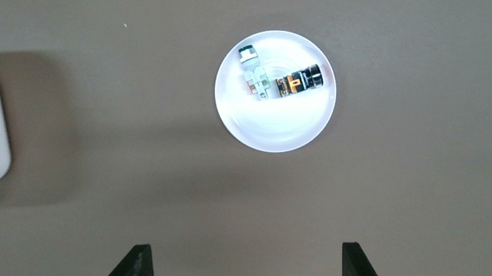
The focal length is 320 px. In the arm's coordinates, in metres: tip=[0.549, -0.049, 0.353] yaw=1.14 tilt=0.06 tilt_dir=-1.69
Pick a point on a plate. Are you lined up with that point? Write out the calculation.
Plate: at (278, 124)
Where the gripper would land: (272, 139)
Gap right in the picture ≈ 0.010 m
Gap up in the picture ≈ 0.024 m
Picture right, in the arm's axes = (cos(yaw), sin(yaw)) = (cos(1.14), sin(1.14)) = (0.418, 0.909)
Picture up, in the arm's axes = (-sin(yaw), cos(yaw)) = (-0.909, 0.418)
Move = gap right · picture right + gap up · picture up = 0.010 · (0.418, 0.909) + 0.024 · (-0.909, 0.418) = (-0.018, 0.019) m
Target = tip + move = (0.549, -0.049) + (-0.018, 0.019) = (0.531, -0.030) m
Length of the move = √((-0.018)² + 0.019²) = 0.026 m
Lined up (within 0.02 m)? 0.026 ≥ 0.02, so no
